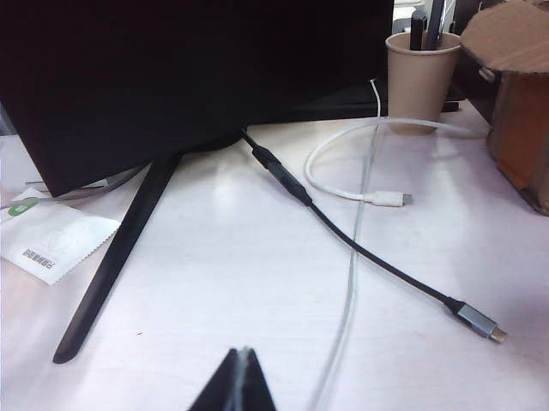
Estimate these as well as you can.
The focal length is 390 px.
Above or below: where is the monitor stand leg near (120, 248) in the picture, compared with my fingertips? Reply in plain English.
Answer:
The monitor stand leg near (120, 248) appears above the fingertips in the picture.
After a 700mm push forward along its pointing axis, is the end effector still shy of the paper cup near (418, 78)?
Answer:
No.
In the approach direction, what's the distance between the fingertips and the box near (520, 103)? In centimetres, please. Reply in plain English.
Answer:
Along the tool axis, the box near (520, 103) sits beyond the tool tip by 24.6cm.
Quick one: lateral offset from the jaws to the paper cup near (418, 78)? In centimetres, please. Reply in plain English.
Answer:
Measured sideways from the fingers, the position of the paper cup near (418, 78) is 14.1cm right.
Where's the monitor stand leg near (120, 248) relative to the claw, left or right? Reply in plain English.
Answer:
Relative to the gripper, the monitor stand leg near (120, 248) is on the left.
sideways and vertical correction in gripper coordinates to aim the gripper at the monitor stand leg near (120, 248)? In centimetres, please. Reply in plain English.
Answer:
The sideways and vertical offset from the gripper's axis to the monitor stand leg near (120, 248) is 11.9cm left and 9.8cm down.
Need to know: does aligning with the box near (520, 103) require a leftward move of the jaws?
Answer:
No.
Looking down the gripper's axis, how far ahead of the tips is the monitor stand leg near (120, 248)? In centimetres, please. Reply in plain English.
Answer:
To be level with the monitor stand leg near (120, 248), the gripper must still advance 18.6cm.
